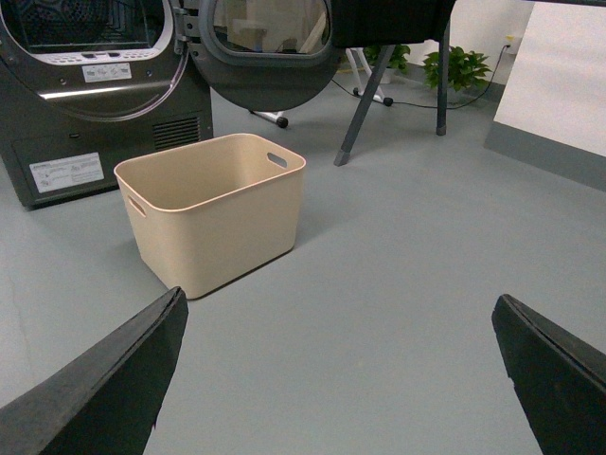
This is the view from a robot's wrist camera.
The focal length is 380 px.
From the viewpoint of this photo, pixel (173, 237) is 73.7 cm away.
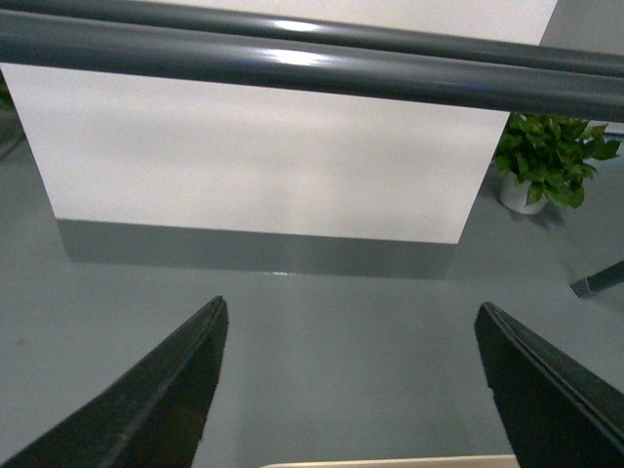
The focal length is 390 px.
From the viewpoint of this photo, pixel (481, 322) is 9.5 cm away.
